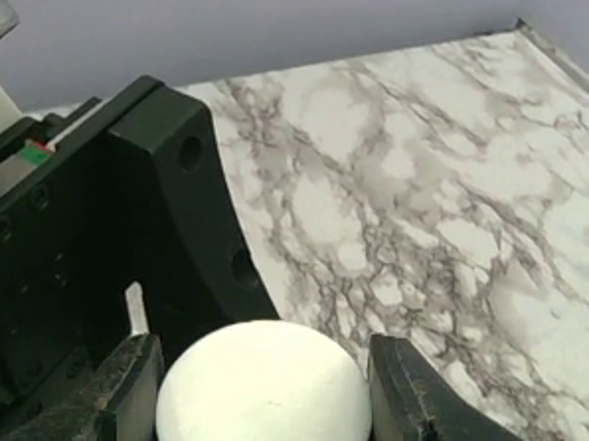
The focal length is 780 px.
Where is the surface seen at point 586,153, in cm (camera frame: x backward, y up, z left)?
(-73.9, 6.4, -27.8)

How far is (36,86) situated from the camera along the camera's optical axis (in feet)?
2.371

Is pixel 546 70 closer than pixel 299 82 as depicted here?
No

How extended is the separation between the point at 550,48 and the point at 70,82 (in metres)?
0.520

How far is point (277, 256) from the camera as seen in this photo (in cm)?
59.7

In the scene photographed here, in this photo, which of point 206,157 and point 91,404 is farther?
point 206,157

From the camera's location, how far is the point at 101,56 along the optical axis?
731mm

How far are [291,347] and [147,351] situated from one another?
2.7cm

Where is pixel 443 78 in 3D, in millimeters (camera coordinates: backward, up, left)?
(-801, 145, -153)

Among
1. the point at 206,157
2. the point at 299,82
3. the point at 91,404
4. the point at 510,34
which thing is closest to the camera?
the point at 91,404

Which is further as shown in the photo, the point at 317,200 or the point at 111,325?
the point at 317,200

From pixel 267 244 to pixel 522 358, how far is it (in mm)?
208

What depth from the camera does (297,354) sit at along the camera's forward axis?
0.471ft

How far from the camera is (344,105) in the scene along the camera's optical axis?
2.448ft

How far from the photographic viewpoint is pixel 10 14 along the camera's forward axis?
110mm

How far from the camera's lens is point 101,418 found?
10.1cm

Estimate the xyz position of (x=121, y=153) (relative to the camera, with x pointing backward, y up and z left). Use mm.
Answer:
(-162, 14, 36)

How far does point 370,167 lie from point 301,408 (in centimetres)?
55.9

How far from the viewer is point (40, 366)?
17.0 cm

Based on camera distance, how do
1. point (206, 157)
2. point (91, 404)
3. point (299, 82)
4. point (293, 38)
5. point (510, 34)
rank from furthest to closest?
point (510, 34) → point (293, 38) → point (299, 82) → point (206, 157) → point (91, 404)

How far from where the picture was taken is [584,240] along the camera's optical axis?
25.62 inches

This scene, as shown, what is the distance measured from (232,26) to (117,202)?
62.9 centimetres

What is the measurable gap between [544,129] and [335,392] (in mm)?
675
